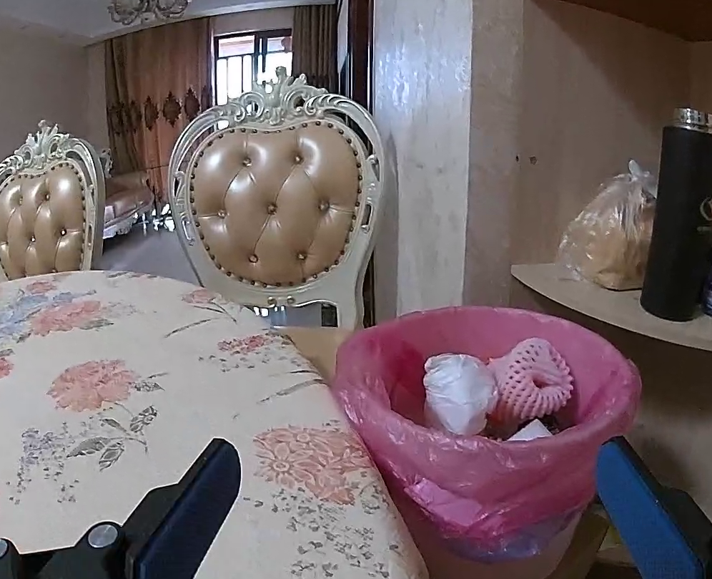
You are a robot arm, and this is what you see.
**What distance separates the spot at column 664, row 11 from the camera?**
About 34.5 cm.

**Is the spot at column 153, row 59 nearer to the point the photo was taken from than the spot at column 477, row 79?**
No.

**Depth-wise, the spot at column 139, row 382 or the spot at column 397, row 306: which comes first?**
The spot at column 139, row 382.

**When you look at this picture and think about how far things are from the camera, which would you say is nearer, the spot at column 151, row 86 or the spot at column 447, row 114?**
The spot at column 447, row 114.

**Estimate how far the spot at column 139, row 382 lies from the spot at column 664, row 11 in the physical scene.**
About 69.0 cm.

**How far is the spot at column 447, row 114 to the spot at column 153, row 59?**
About 554.9 cm.

